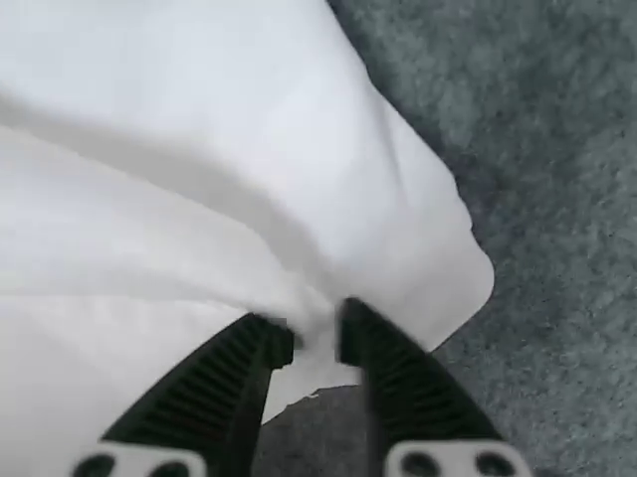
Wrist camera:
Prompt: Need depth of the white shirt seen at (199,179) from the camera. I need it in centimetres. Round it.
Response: Seen from the camera, the white shirt seen at (199,179) lies at a depth of 13cm.

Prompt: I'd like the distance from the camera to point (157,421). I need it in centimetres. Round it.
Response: The distance between the lens and point (157,421) is 8cm.

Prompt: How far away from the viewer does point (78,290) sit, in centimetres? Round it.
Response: Measured from the camera, point (78,290) is 14cm away.

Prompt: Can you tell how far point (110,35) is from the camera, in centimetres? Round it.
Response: Looking through the camera, point (110,35) is about 11cm away.

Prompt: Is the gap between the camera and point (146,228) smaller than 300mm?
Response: yes

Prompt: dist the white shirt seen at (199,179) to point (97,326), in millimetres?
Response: Straight-line distance, the white shirt seen at (199,179) to point (97,326): 57mm.

